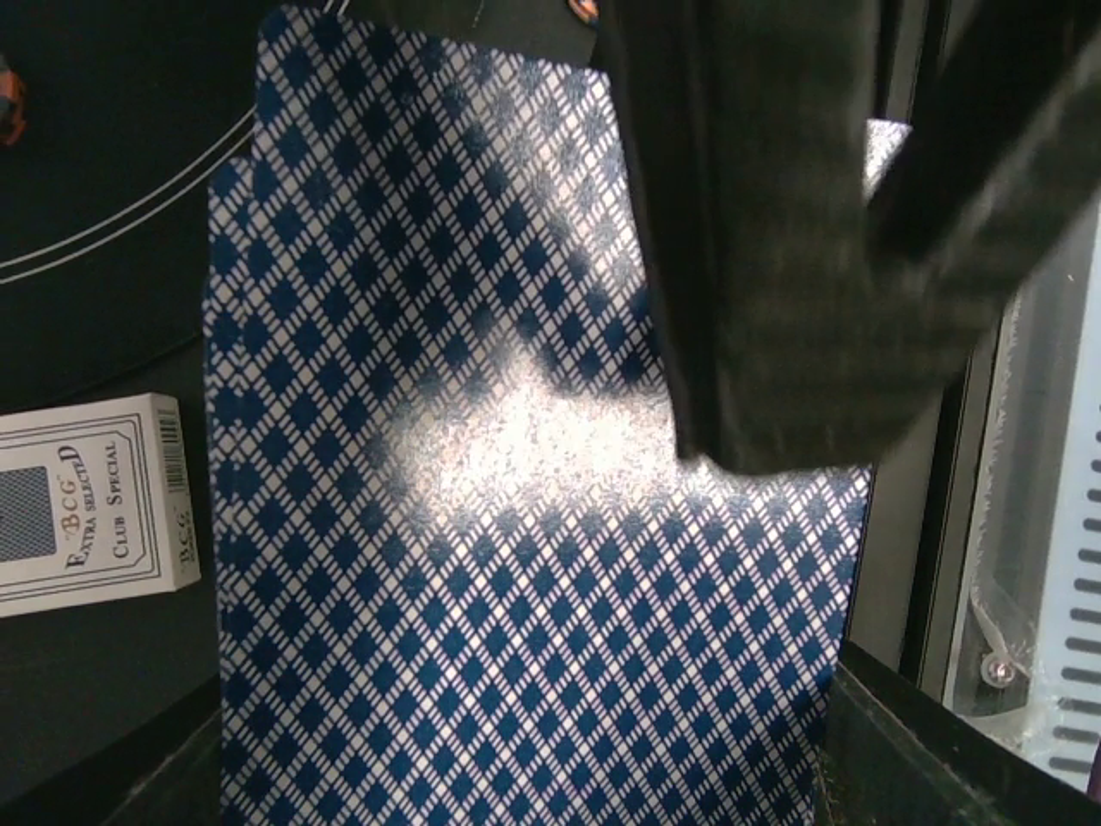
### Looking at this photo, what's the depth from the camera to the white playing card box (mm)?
215mm

